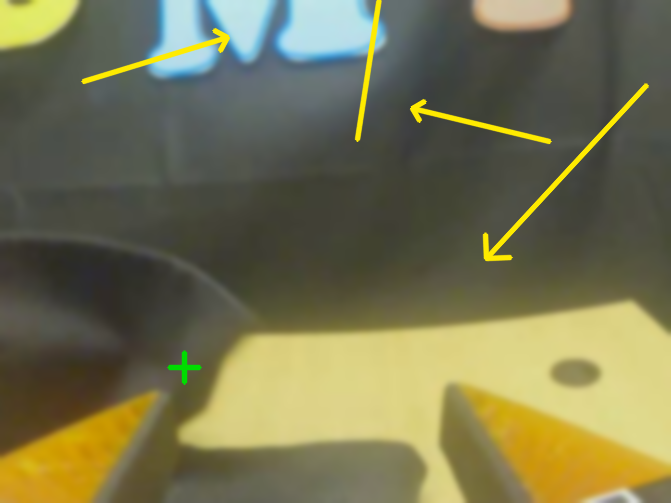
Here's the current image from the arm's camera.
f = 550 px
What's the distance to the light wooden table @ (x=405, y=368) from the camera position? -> ~22.9 inches
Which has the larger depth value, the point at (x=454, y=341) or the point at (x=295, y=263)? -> the point at (x=295, y=263)
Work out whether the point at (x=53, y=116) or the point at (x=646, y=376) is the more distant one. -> the point at (x=53, y=116)
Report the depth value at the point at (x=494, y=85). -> ~27.1 inches
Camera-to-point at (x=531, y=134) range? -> ~28.2 inches
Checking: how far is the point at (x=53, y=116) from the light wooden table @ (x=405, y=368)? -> ~25.7 inches
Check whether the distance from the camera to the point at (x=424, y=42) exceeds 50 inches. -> no
